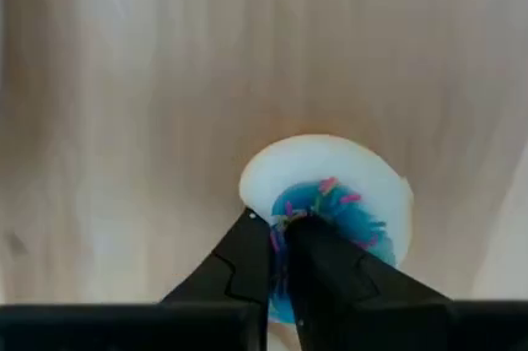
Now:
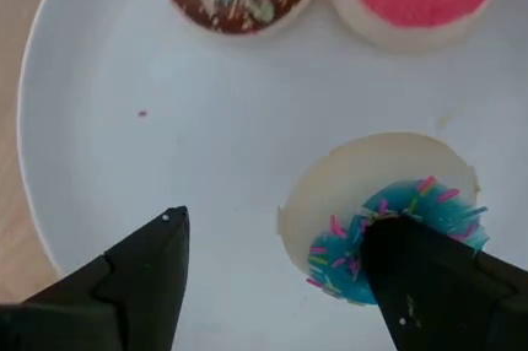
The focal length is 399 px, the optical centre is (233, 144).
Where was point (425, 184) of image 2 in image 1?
moved
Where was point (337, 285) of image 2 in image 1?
moved
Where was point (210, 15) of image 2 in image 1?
out of view
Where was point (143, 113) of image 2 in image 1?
out of view
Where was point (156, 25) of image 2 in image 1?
out of view
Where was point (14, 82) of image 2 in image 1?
out of view
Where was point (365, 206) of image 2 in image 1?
moved
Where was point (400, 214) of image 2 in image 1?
on the gripper
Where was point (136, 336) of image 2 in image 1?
on the gripper
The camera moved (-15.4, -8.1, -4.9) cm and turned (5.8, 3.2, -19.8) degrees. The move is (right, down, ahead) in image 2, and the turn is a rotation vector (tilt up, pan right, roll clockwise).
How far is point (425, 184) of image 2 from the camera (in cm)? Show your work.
Match in image 1: it moved, so can't triangulate
Depth ≈ 9.2 cm
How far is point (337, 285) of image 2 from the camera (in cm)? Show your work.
Match in image 1: it moved, so can't triangulate
Depth ≈ 10.2 cm
